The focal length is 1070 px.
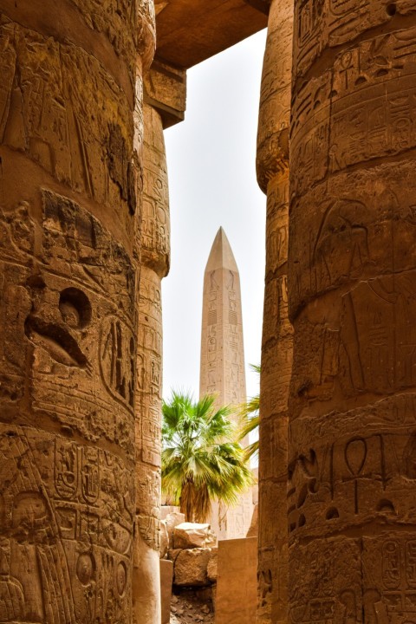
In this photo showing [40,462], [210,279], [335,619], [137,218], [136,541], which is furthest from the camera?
[210,279]

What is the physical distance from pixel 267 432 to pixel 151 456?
173 cm

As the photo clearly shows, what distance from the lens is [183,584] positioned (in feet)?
59.1

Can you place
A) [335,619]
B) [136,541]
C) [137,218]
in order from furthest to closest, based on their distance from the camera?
[136,541] > [137,218] > [335,619]

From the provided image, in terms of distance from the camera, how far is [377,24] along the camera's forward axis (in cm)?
535

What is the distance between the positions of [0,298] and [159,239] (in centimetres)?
924

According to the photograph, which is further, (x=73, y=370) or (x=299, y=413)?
(x=299, y=413)

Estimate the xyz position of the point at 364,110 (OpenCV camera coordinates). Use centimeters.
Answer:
(77, -99, 525)

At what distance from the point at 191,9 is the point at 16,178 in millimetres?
11306

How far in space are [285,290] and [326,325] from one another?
17.7 feet

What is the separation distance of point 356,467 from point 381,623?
0.69 m

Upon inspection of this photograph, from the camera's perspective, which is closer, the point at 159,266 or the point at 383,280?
the point at 383,280

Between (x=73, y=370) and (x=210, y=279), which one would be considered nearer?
(x=73, y=370)

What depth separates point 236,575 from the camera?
523 inches

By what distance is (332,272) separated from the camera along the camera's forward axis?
5.14 m

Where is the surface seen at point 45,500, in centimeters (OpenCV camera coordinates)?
(-49, 56, 321)

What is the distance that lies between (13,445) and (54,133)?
106 cm

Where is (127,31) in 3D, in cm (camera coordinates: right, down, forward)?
(-32, -110, 421)

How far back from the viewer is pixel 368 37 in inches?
212

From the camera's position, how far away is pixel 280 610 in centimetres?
931

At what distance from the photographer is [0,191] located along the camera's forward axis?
328 centimetres

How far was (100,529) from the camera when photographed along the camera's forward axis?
343cm

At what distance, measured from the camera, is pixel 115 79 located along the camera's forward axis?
400 cm
